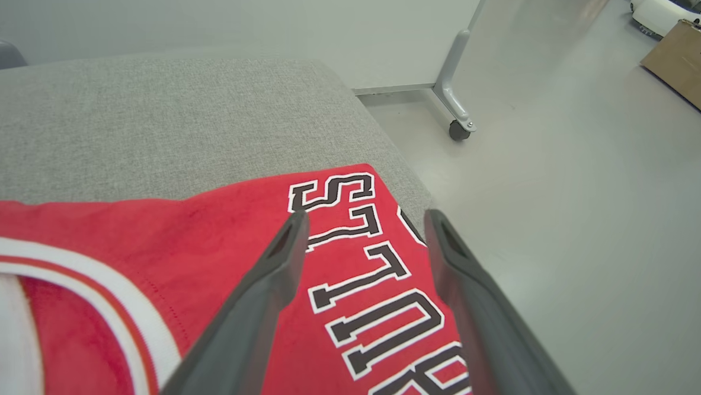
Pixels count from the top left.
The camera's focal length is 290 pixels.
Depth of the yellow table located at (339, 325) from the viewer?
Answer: no yellow table in this image
